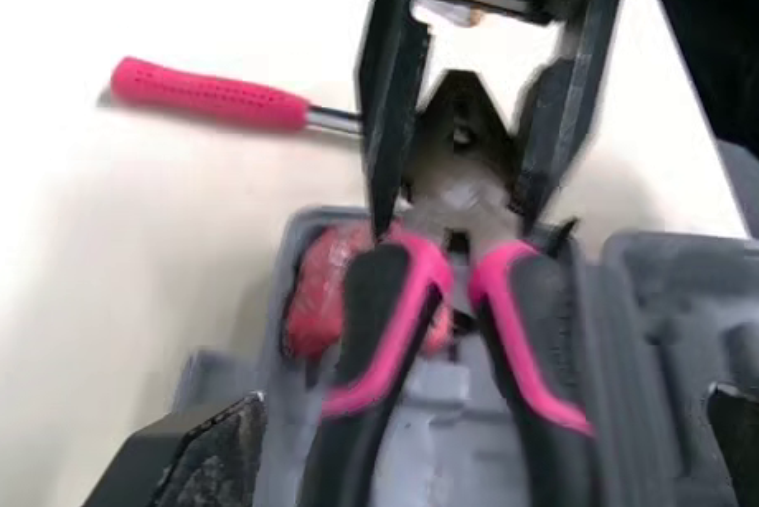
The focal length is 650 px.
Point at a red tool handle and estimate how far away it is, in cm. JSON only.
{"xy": [231, 101], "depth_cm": 30.9}
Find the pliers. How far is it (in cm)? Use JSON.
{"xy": [396, 286], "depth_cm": 12.7}
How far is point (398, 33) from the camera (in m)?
0.141
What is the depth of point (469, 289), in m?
0.132
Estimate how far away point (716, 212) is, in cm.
30.5
